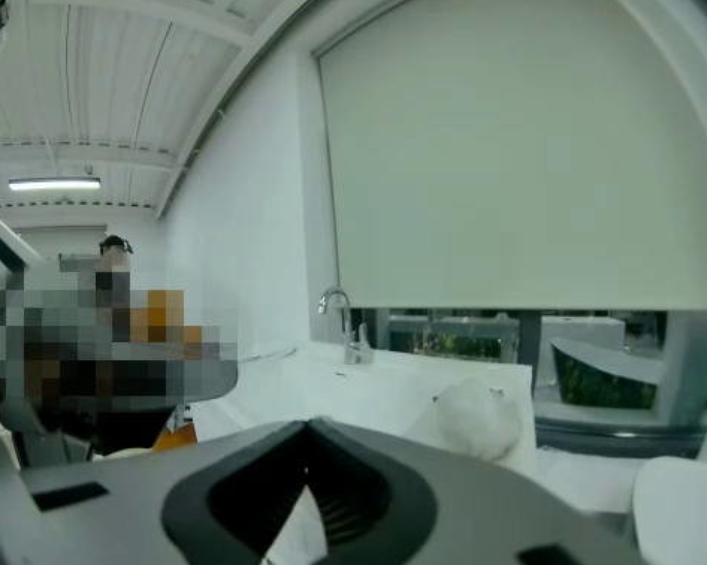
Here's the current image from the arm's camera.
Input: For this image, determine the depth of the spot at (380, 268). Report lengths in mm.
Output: The camera is 935 millimetres from the spot at (380, 268).
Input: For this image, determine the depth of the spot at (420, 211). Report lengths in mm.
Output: The camera is 832 millimetres from the spot at (420, 211).
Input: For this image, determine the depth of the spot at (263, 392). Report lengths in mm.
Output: The camera is 557 millimetres from the spot at (263, 392).
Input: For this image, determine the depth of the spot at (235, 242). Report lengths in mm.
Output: The camera is 1326 millimetres from the spot at (235, 242).
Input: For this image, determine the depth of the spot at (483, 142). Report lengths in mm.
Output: The camera is 684 millimetres from the spot at (483, 142).
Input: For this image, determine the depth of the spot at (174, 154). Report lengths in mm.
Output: The camera is 2002 millimetres from the spot at (174, 154).
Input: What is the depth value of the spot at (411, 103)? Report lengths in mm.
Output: Looks like 818 millimetres.
